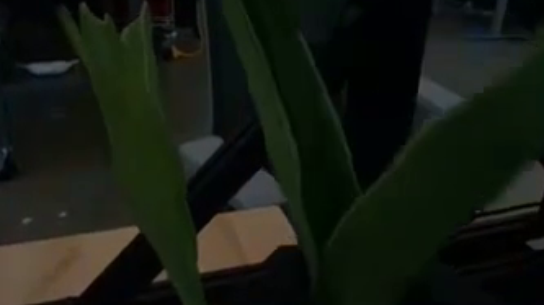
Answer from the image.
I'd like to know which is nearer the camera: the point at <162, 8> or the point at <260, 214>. the point at <260, 214>
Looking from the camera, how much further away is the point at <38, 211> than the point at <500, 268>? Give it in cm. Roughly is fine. about 153 centimetres
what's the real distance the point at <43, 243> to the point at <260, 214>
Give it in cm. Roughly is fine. about 20 centimetres
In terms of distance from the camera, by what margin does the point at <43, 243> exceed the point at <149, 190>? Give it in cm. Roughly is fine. about 30 centimetres
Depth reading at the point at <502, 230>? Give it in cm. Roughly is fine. about 45 centimetres
